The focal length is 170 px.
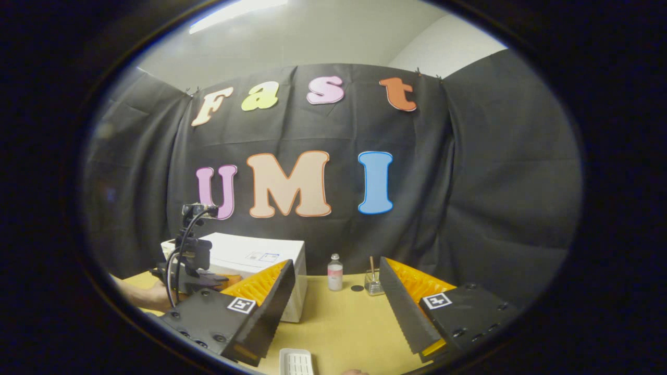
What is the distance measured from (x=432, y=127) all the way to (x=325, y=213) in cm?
71.5

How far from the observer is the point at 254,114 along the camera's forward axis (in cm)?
68.5

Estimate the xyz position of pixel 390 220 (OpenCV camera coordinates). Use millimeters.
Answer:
(249, 148, 704)

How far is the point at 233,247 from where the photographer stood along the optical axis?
0.460m

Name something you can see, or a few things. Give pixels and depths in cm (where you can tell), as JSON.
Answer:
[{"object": "table", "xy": [344, 323]}, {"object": "microwave oven", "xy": [261, 253], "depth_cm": 44.7}, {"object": "dark disc", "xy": [358, 288], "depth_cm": 57.8}, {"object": "white ridged tray", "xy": [296, 361]}, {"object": "small clear bottle", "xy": [334, 273]}]

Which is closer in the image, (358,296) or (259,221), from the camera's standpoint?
(358,296)

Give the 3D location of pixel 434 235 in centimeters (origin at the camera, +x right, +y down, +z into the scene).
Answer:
(50.4, 25.4, 70.5)

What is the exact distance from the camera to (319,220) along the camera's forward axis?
0.686 metres

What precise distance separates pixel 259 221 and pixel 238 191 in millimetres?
185

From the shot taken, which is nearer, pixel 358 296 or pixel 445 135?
pixel 358 296

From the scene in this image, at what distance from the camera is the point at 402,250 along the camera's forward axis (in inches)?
28.15

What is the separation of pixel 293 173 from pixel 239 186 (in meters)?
0.267

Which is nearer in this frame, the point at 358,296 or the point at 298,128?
the point at 358,296

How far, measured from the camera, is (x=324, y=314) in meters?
0.408

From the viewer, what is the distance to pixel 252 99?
688mm

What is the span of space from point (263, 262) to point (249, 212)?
0.364m

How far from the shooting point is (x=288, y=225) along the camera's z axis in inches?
26.74

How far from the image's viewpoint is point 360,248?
0.705 metres
